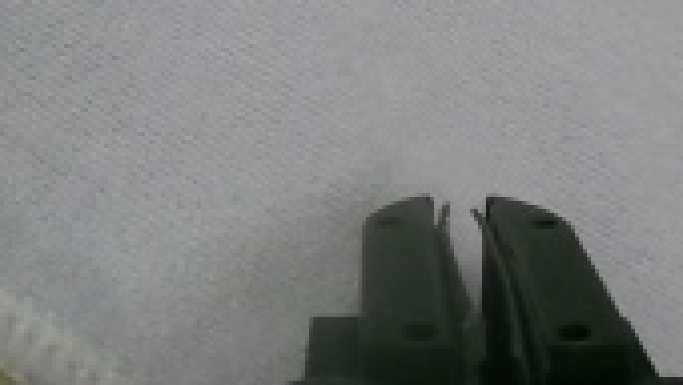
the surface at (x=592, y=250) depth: 5.9 in.
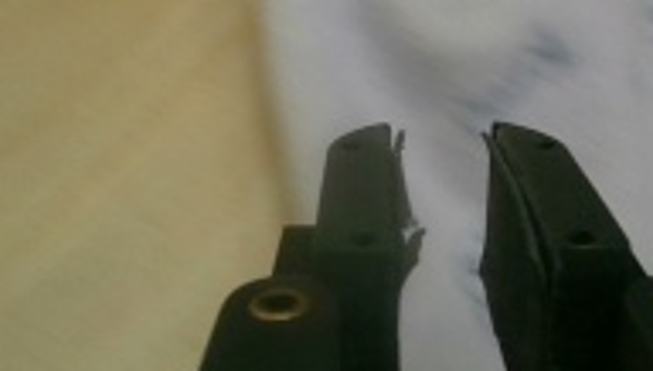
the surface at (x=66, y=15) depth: 6.2 in.
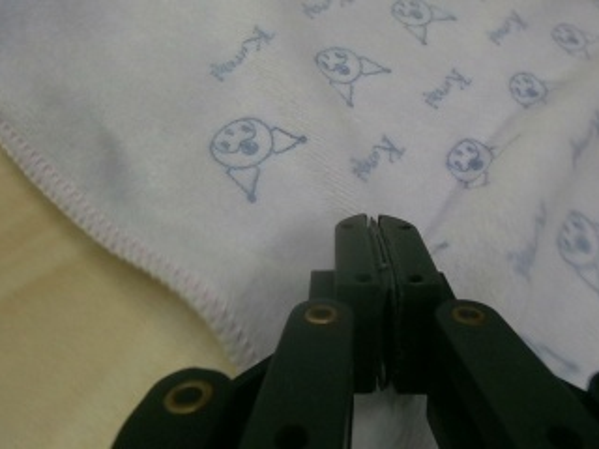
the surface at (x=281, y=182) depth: 4.3 in.
